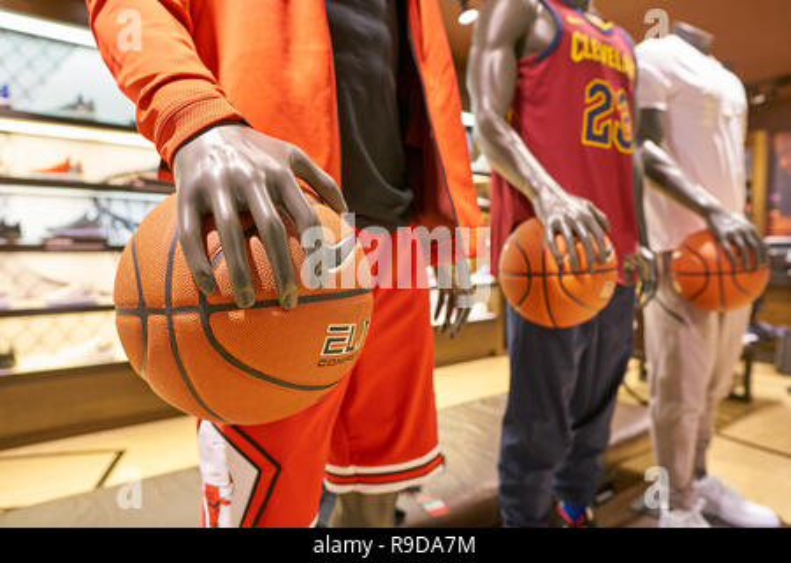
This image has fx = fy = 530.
Q1. How far is the basketball near (232, 336) from where the picture was taken?
A) 12.1 inches B) 20.5 inches
A1. B

Q2. Quick check: width of the basketball near (232, 336)?
A) 10.1 inches B) 6.9 inches
A2. A

Q3. Distance of the red and white shorts near (336, 426) relative to the basketball near (232, 336)?
A) 3.5 inches B) 29.5 inches C) 14.4 inches D) 7.1 inches
A3. C

Q4. Estimate how far from the lens the red and white shorts near (336, 426) is.
A) 33.0 inches B) 22.4 inches
A4. A

